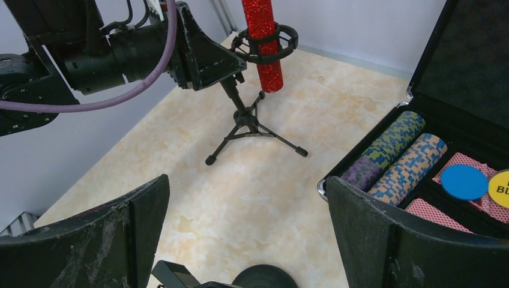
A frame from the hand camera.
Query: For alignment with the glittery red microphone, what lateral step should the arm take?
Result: 0.4 in right, roughly.
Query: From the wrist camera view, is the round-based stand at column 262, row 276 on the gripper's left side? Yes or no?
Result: No
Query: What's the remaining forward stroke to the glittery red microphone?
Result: Roughly 10.0 in.
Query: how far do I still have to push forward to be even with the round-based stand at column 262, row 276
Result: 0.6 in along the approach axis.
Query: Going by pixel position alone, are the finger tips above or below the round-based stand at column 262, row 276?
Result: The finger tips appear above the round-based stand at column 262, row 276 in the image.
